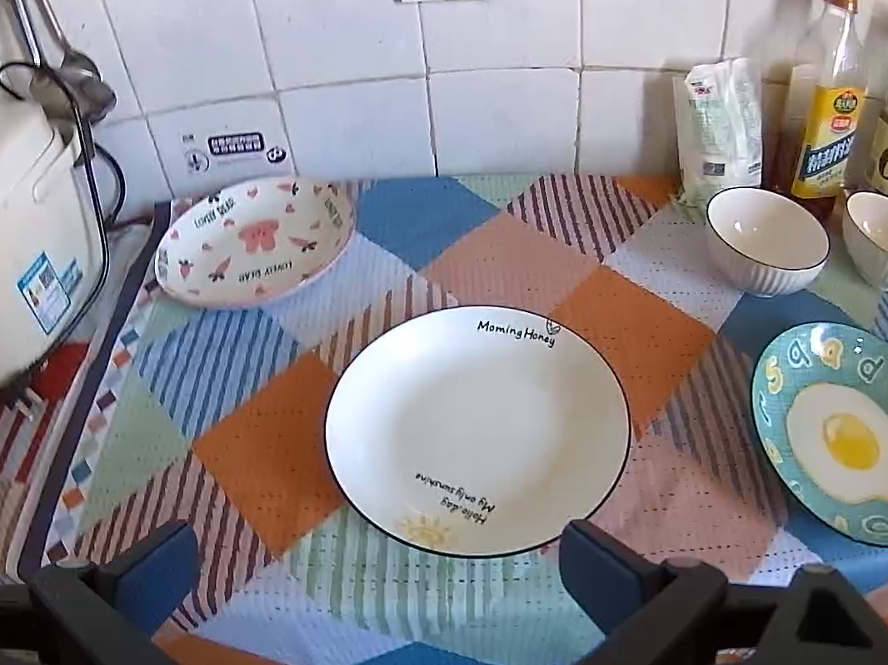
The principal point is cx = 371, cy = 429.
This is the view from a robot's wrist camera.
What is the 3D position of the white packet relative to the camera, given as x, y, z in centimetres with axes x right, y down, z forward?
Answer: 33.3, -25.9, 48.6
